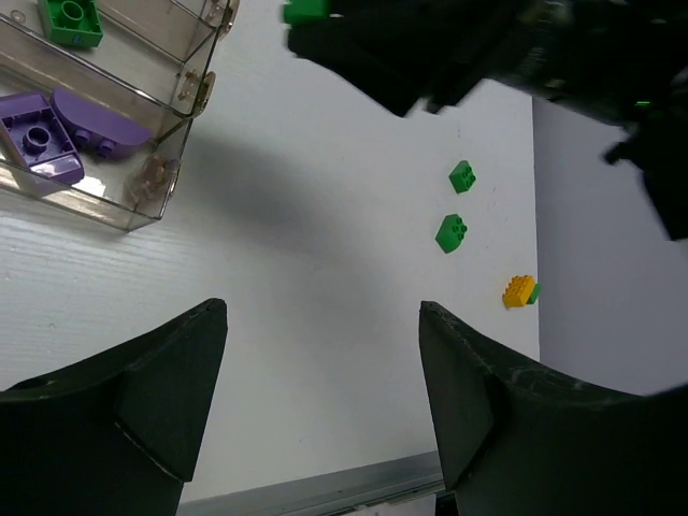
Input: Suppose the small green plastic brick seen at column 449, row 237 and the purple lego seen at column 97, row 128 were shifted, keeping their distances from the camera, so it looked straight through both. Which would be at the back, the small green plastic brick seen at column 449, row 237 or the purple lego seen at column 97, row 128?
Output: The small green plastic brick
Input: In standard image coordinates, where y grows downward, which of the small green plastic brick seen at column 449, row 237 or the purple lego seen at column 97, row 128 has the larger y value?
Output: The small green plastic brick
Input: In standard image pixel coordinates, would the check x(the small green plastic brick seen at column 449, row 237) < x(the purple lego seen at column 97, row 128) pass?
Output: No
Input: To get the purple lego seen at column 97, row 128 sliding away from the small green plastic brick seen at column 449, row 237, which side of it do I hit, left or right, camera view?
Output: Right
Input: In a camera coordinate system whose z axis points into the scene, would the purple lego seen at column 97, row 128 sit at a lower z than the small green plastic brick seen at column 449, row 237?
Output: Yes
